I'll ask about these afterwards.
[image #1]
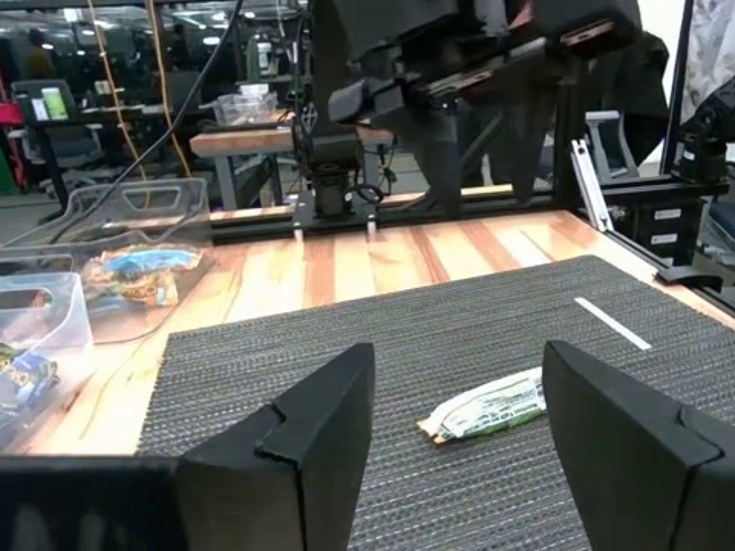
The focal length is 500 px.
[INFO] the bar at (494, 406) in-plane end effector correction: 1.6 in right, then 5.6 in down
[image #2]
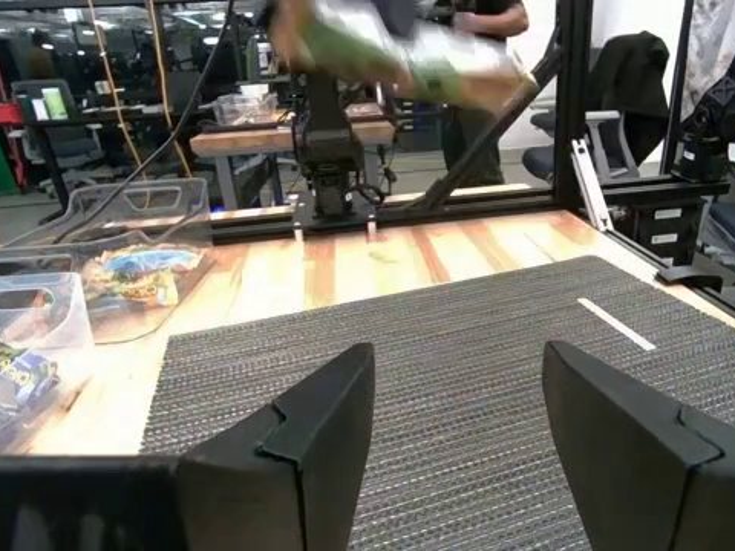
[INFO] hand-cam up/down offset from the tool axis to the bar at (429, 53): 3.0 in up
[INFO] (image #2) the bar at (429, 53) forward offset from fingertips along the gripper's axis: 6.4 in
